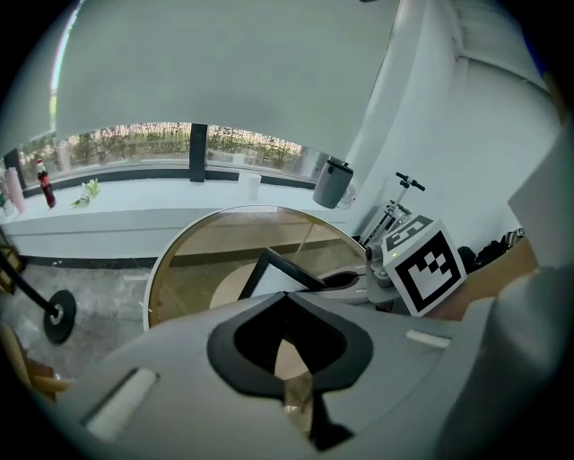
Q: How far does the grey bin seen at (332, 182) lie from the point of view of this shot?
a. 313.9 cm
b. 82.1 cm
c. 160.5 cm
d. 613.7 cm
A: b
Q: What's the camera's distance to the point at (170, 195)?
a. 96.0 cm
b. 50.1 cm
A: b
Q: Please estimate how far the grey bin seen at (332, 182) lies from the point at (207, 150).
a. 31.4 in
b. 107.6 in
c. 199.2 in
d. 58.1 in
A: a
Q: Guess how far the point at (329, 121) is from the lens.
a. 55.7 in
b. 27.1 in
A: b
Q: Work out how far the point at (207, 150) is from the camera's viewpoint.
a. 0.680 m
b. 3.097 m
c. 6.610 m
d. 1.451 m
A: a
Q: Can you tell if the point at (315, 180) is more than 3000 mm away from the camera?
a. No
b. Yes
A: a
